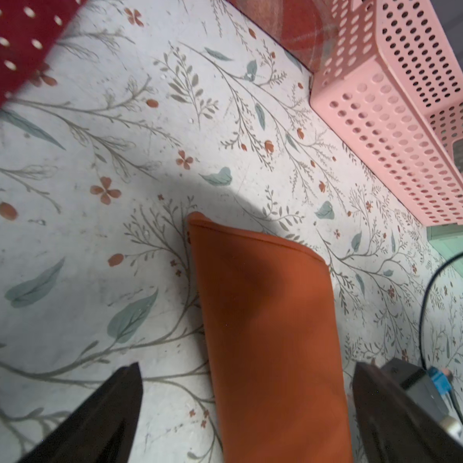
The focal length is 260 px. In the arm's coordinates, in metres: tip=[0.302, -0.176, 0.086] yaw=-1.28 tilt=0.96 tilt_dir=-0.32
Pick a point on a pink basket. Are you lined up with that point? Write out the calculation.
Pink basket: at (392, 98)
Going straight down, the gripper lands at: (164, 353)
Error right in the picture ≈ 0.177 m
Error up in the picture ≈ 0.204 m
Picture right, in the arm's axes = (cos(yaw), sin(yaw)) = (cos(-1.28), sin(-1.28)) = (0.287, -0.958)
Picture up, in the arm's axes = (-sin(yaw), cos(yaw)) = (0.958, 0.287)
Move = error right × picture right + error up × picture up = 0.177 × (0.287, -0.958) + 0.204 × (0.958, 0.287) = (0.246, -0.111) m
Goal = tip + move = (0.302, -0.176) + (0.246, -0.111) = (0.548, -0.287) m
Length of the move = √(0.246² + (-0.111)²) = 0.270 m
Lined up (within 0.02 m)? 0.270 ≥ 0.02, so no
